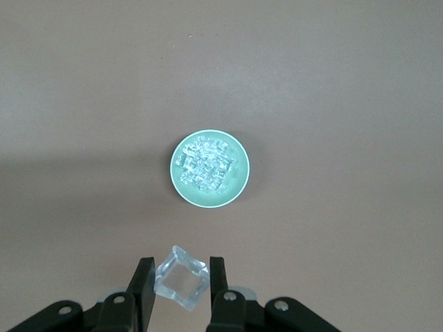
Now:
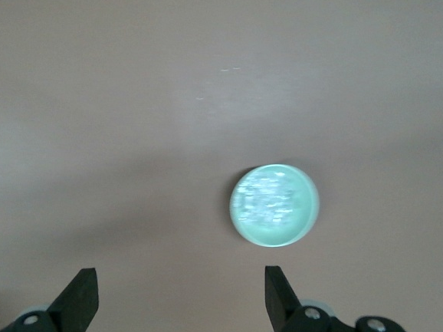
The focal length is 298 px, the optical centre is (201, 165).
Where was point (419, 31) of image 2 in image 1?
[379, 35]
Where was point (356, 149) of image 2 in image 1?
[300, 134]
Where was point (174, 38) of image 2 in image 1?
out of view
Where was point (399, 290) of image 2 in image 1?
[316, 273]
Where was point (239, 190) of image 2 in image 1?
[181, 150]
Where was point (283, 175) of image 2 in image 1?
[226, 143]
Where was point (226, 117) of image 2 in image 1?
[184, 80]
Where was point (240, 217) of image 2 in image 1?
[179, 176]
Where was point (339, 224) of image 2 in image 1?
[272, 201]
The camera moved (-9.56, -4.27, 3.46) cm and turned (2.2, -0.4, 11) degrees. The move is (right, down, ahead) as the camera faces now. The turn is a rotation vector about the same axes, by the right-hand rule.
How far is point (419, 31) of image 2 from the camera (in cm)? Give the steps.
In image 1: (379, 35)
Lens distortion: small
Corrected for the turn = (379, 35) rotated by (-2.2, 0.4, -11) degrees = (352, 17)
Parallax in x = 352 - 419 = -67 px
Pixels from centre = 352 - 201 = 151 px
Depth = (focal length * move right - pixels from centre * move ahead) / parallax = (298 * (-9.56) - 151 * 3.46) / (-67) = (-2848.88 - 522.46) / (-67) = -3371.34 / (-67) = 50.3 cm
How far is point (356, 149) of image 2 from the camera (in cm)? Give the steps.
In image 1: (300, 134)
Lens distortion: small
Corrected for the turn = (300, 134) rotated by (-2.2, 0.4, -11) degrees = (295, 127)
Parallax in x = 295 - 356 = -61 px
Pixels from centre = 295 - 201 = 94 px
Depth = (focal length * move right - pixels from centre * move ahead) / parallax = (298 * (-9.56) - 94 * 3.46) / (-61) = (-2848.88 - 325.24) / (-61) = -3174.12 / (-61) = 52.0 cm
